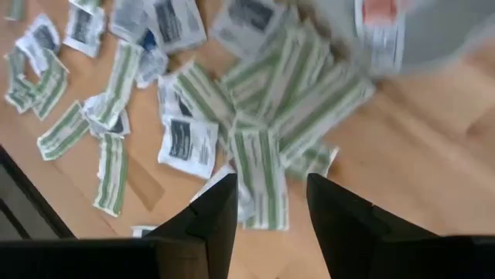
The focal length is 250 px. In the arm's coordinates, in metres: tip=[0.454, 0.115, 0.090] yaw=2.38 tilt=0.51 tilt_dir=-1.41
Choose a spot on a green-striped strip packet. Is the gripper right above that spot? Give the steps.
Green-striped strip packet: pixel (255, 148)
Spot straight below the gripper: (313, 157)
Gap right in the image ≈ -0.046 m
Gap up in the image ≈ 0.005 m
Image right, in the arm's axes = (cos(yaw), sin(yaw)) = (cos(2.38), sin(2.38)) = (-0.724, 0.690)
Image up, in the arm's axes = (-sin(yaw), cos(yaw)) = (-0.690, -0.724)
Move = gap right × image right + gap up × image up = -0.046 × (-0.724, 0.690) + 0.005 × (-0.690, -0.724) = (0.030, -0.035) m
Target = tip + move = (0.454, 0.115) + (0.030, -0.035) = (0.484, 0.080) m
Length of the move = √(0.030² + (-0.035)²) = 0.046 m
Lined up (within 0.02 m)? 0.046 ≥ 0.02, so no
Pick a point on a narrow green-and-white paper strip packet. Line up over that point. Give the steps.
Narrow green-and-white paper strip packet: pixel (69, 129)
Spot straight below the gripper: (313, 157)
Gap right in the image ≈ -0.266 m
Gap up in the image ≈ 0.017 m
Image right, in the arm's axes = (cos(yaw), sin(yaw)) = (cos(2.38), sin(2.38)) = (-0.724, 0.690)
Image up, in the arm's axes = (-sin(yaw), cos(yaw)) = (-0.690, -0.724)
Move = gap right × image right + gap up × image up = -0.266 × (-0.724, 0.690) + 0.017 × (-0.690, -0.724) = (0.181, -0.196) m
Target = tip + move = (0.454, 0.115) + (0.181, -0.196) = (0.635, -0.081) m
Length of the move = √(0.181² + (-0.196)²) = 0.267 m
Lined up before the move (within 0.02 m)? 0.267 ≥ 0.02, so no
